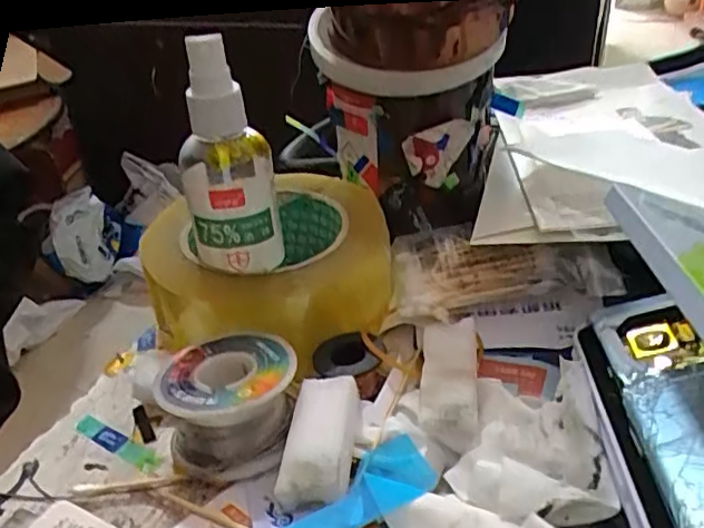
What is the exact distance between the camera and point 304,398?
25.0 cm

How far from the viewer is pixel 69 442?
0.888 feet

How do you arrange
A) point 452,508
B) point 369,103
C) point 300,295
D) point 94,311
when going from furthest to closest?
point 94,311
point 369,103
point 300,295
point 452,508

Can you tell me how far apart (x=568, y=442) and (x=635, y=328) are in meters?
0.057

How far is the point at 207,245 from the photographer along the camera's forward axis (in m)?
0.288

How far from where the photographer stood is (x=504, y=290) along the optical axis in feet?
0.989

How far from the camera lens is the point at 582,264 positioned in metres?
0.297

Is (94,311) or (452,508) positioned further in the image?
(94,311)

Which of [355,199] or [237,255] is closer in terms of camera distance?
[237,255]

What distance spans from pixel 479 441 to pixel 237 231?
13.0 centimetres

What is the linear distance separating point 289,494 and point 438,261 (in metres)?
0.133

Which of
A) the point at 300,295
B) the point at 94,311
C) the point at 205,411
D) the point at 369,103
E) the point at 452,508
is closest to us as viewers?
the point at 452,508

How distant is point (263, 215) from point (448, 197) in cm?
11.8

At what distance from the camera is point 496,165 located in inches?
14.72

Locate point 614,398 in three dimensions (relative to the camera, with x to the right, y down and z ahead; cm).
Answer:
(9.1, 4.7, 22.8)

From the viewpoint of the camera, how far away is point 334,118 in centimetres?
34.2

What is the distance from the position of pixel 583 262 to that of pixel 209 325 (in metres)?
0.169

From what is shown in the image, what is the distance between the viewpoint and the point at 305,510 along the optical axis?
0.727 ft

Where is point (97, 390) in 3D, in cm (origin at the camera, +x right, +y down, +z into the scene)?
(-11.5, 5.7, 29.7)

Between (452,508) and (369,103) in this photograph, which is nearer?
(452,508)

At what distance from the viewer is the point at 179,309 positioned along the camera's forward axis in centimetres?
28.6

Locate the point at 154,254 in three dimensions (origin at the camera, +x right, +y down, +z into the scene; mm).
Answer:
(-88, -4, 295)

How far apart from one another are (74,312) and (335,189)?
1.481m
